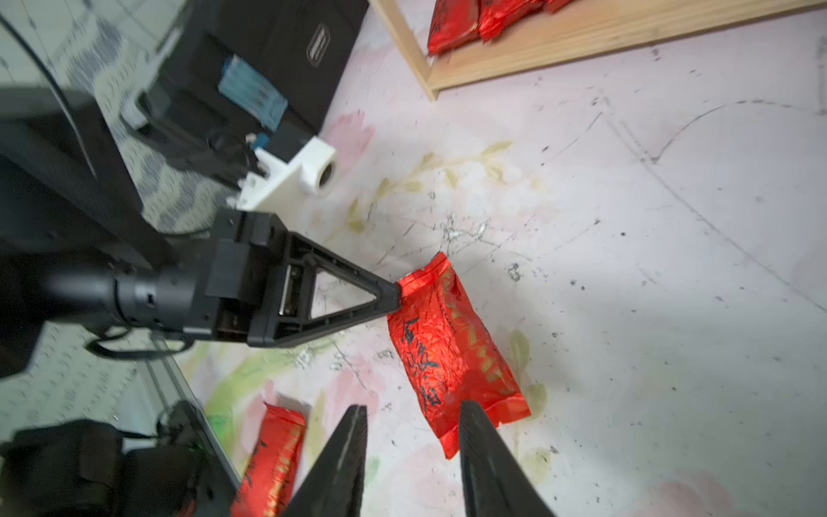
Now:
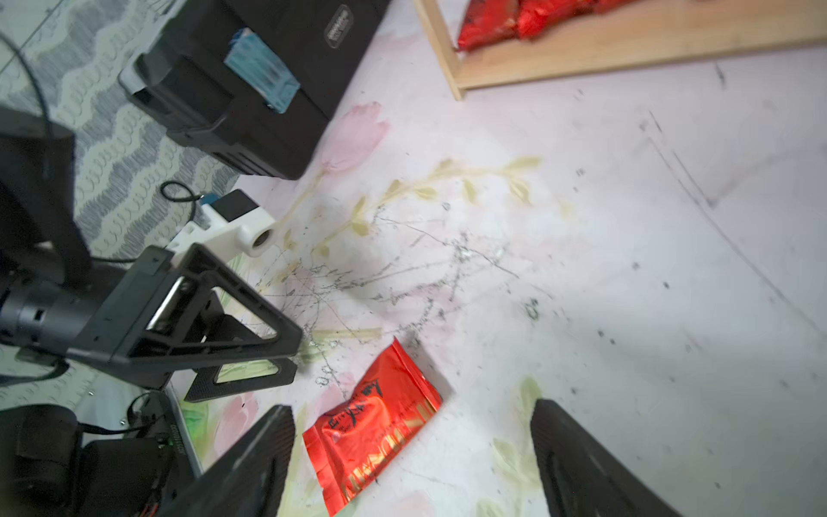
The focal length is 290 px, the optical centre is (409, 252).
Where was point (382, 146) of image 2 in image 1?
[369, 149]
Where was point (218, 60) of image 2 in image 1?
[212, 87]
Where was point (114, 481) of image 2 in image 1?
[152, 483]
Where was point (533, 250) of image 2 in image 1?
[510, 222]
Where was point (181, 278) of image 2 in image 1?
moved
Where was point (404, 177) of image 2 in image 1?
[392, 174]
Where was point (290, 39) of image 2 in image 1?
[275, 62]
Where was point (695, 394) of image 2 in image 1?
[652, 319]
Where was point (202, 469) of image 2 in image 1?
[233, 466]
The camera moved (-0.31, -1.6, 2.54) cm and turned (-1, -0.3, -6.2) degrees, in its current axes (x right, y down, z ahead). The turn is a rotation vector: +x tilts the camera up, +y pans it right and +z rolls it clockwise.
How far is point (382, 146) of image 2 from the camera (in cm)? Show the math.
Same point in image 1: (369, 149)
Lens distortion: small
Without the rotation = (369, 149) rotated by (1, 0.3, 6.2) degrees = (382, 140)
Shift in y = 140 - 146 = -6 px, too small to triangulate
Estimated depth ~ 33.9 cm
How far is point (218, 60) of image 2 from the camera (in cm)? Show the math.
Same point in image 1: (212, 87)
Lens distortion: small, but non-square pixels can throw off triangulation
Estimated depth ~ 29.6 cm
